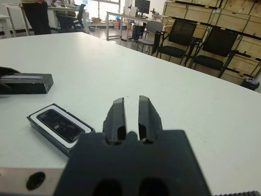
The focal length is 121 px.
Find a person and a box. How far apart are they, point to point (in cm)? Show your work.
Person: pixel (34, 14), depth ≈ 163.6 cm
Box: pixel (47, 131), depth ≈ 18.3 cm
Offset in the image plane ≈ 183.2 cm
Depth offset = 163.6 - 18.3 = 145.3 cm
Straight-line distance = √(offset in the image plane² + depth offset²) = √(183.2² + 145.3²) = 233.8 cm
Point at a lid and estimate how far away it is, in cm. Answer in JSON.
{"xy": [24, 80], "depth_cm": 26.5}
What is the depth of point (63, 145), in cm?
17.0
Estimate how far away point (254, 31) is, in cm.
162.5
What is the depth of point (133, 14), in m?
2.85
